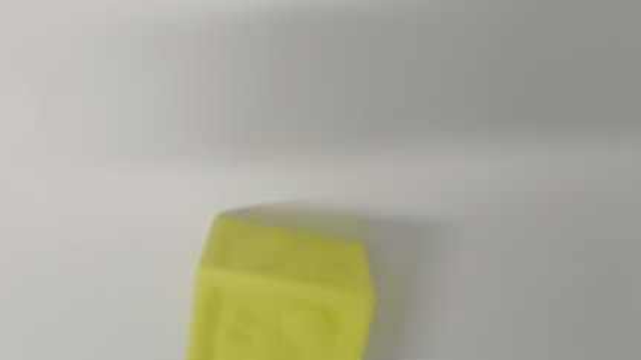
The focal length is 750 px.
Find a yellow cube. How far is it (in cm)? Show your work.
Location: (284, 295)
Edge pixels: (193, 320), (364, 344)
Size in the image = √((364 - 193)² + (344 - 320)²) = 173 px
Real size ≈ 5.2 cm
Distance = focal length · real size / size in the image = 750 · 5.2 / 173 = 22.5 cm
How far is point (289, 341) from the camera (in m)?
0.225
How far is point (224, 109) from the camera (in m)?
0.260
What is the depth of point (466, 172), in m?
0.266
